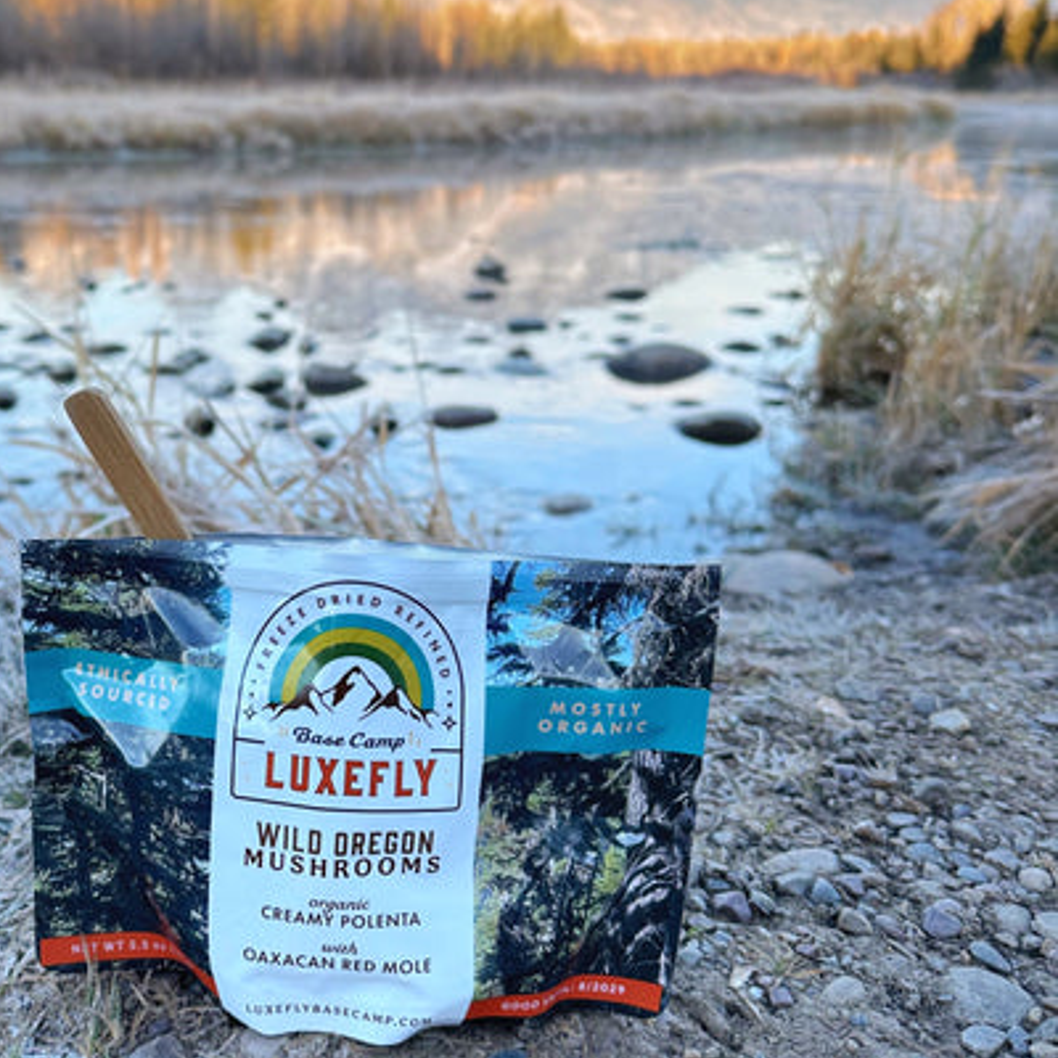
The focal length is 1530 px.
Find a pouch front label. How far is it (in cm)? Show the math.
Position in the image: (347, 792)
Edge pixels: (337, 1030), (358, 554)
Apparent span = sqrt((358 - 337)^2 + (1030 - 554)^2) = 476 px
Physical span: about 14.2 cm
Distance from the camera = focal length * physical span / apparent span = 1530 * 14.2 / 476 = 45.6 cm
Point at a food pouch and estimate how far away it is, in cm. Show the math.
Position in the image: (366, 771)
Edge pixels: (33, 739), (694, 808)
Apparent span = sqrt((694 - 33)^2 + (808 - 739)^2) = 665 px
Physical span: about 20.1 cm
Distance from the camera = focal length * physical span / apparent span = 1530 * 20.1 / 665 = 46.2 cm
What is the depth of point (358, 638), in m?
0.45
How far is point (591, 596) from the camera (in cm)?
45.4
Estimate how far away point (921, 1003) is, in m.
0.49
